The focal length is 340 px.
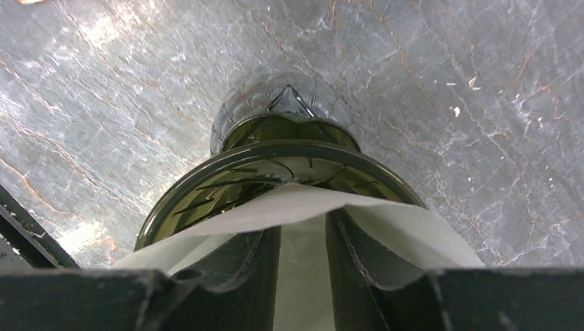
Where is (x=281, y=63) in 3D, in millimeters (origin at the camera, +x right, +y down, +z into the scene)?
(-8, -76, 257)

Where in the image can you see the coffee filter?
[305, 214]

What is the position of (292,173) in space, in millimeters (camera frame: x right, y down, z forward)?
(0, 3, 110)

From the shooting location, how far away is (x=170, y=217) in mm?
107

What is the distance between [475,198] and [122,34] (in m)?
0.317

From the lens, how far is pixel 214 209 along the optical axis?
122 mm

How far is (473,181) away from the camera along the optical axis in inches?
11.70

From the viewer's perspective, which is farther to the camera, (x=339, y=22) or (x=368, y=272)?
(x=339, y=22)

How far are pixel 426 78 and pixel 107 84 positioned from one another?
9.52 inches

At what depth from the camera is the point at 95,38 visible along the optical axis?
247 millimetres

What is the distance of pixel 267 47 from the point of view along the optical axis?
25.3cm

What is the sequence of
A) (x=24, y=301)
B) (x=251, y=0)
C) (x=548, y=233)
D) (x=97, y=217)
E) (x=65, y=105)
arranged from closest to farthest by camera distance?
(x=24, y=301)
(x=251, y=0)
(x=65, y=105)
(x=97, y=217)
(x=548, y=233)

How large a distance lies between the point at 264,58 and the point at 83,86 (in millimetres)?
135

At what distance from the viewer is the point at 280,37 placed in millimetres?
251

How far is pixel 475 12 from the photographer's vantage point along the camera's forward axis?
0.248 meters

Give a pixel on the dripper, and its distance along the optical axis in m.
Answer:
(234, 174), 0.106 m

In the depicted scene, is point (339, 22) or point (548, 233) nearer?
point (339, 22)

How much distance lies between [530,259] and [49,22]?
45.7 centimetres

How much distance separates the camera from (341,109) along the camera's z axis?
269 millimetres
